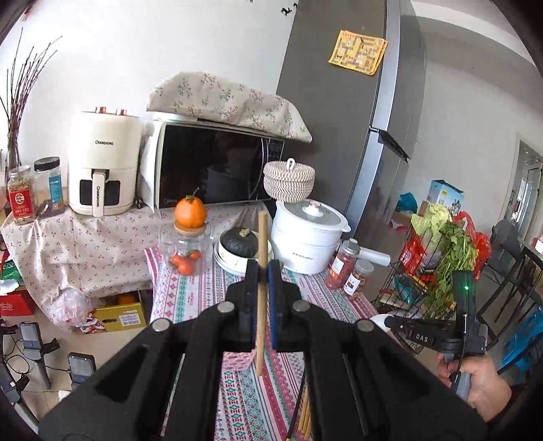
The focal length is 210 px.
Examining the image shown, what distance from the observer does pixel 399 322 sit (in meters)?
0.225

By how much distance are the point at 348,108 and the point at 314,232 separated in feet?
1.759

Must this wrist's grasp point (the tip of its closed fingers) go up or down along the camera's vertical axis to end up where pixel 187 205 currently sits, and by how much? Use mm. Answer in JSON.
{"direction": "up", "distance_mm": 54}

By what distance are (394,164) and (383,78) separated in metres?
0.437

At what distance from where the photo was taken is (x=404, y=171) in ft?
3.634

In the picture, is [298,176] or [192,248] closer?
[192,248]

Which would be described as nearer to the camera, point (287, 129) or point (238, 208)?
point (287, 129)

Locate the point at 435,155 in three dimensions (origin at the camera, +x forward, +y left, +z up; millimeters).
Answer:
(1977, -2301, 766)

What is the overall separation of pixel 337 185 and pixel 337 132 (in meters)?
0.216

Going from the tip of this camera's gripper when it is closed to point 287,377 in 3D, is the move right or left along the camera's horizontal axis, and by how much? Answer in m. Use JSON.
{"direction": "right", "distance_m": 0.047}

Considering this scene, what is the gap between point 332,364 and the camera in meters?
0.048

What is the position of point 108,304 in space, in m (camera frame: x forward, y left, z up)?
(0.502, 0.509, -0.302)

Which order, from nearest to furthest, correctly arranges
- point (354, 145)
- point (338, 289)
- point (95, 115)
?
point (95, 115)
point (338, 289)
point (354, 145)

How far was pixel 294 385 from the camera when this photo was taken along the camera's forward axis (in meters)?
0.285

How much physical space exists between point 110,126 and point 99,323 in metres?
0.619

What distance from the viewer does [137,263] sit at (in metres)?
0.576

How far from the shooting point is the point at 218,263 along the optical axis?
585 mm

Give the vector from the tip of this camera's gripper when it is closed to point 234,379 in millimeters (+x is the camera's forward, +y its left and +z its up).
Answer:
(151, 49, -260)

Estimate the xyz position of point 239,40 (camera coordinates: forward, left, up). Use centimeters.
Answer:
(72.3, 10.5, 80.6)

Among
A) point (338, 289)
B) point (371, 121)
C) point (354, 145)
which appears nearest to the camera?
point (338, 289)

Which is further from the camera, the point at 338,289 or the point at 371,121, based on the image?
the point at 371,121

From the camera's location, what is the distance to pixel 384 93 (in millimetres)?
585

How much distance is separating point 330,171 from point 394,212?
7.041 ft

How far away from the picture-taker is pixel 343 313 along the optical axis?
1.602 ft

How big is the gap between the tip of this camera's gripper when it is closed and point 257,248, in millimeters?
439

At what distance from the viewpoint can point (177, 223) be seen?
48.9cm

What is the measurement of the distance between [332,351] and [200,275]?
51.5 centimetres
